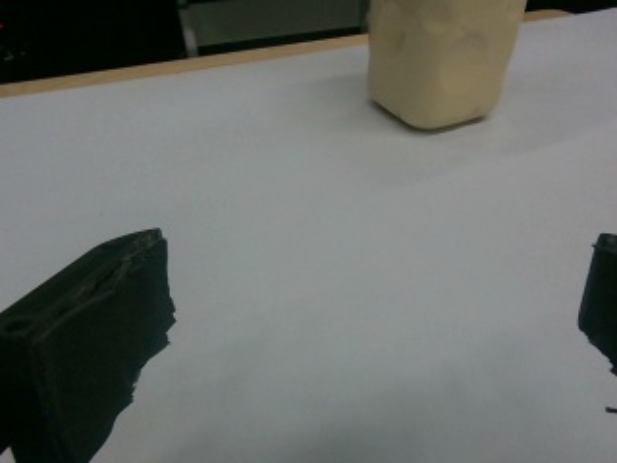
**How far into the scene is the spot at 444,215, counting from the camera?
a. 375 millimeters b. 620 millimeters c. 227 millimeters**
c

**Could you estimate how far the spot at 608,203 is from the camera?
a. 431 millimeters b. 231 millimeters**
b

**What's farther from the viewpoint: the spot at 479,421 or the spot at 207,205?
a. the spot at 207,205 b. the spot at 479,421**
a

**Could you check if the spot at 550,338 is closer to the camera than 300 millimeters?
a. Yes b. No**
a

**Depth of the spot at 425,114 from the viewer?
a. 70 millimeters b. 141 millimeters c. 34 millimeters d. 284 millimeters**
d

